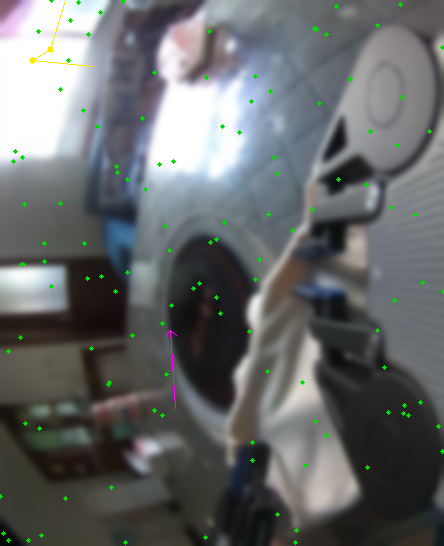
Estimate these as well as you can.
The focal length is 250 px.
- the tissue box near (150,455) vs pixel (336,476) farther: the tissue box near (150,455)
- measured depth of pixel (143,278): 506 millimeters
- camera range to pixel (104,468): 2868 millimeters
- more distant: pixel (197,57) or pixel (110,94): pixel (110,94)
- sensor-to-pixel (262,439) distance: 203 millimeters
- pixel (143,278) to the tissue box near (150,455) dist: 442 millimeters
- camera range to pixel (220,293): 284 millimeters
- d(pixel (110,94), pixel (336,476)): 1932 millimeters
